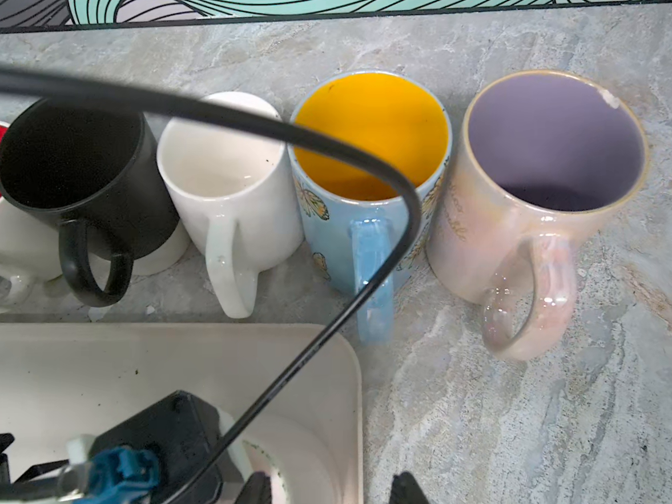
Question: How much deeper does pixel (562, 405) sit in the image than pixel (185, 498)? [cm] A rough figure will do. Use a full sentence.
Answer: How much farther pixel (562, 405) is than pixel (185, 498) from the camera: 13 centimeters.

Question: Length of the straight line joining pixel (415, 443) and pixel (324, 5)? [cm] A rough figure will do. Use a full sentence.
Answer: Pixel (415, 443) and pixel (324, 5) sit about 43 centimeters from each other.

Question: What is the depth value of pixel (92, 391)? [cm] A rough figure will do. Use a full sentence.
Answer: The range from the camera to pixel (92, 391) is 26 centimeters.

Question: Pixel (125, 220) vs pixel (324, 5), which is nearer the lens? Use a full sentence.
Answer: Looking at pixel (125, 220) and pixel (324, 5), what sits nearer the lens is pixel (125, 220).

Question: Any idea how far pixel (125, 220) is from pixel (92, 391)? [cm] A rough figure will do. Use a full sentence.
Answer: The straight-line distance between pixel (125, 220) and pixel (92, 391) is 12 centimeters.

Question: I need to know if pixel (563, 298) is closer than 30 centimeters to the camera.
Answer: Yes

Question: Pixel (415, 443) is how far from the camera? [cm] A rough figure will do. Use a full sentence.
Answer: From the viewpoint of this photo, pixel (415, 443) is 24 centimeters away.

